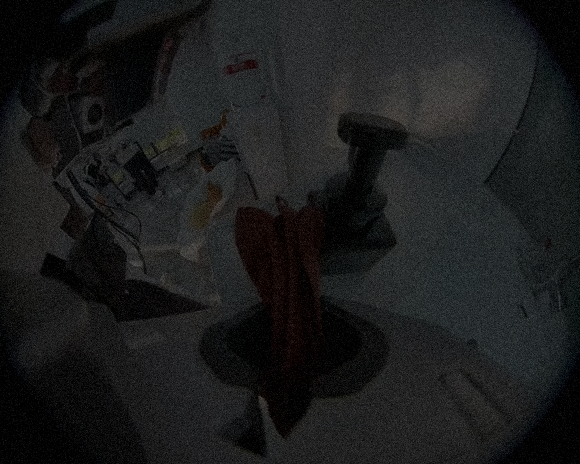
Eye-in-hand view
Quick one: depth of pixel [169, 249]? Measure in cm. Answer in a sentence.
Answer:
The camera is separated from pixel [169, 249] by 114.9 centimetres.
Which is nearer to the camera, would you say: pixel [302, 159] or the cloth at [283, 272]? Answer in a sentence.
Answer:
From the camera's viewpoint, the closer of pixel [302, 159] and the cloth at [283, 272] is the cloth at [283, 272].
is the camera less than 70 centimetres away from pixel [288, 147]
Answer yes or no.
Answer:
No.
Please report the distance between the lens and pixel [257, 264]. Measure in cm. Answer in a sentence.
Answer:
The depth at pixel [257, 264] is 10.3 centimetres.
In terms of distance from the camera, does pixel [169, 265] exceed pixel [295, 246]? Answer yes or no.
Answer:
Yes.
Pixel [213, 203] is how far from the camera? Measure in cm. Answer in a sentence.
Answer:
The camera is separated from pixel [213, 203] by 110.7 centimetres.
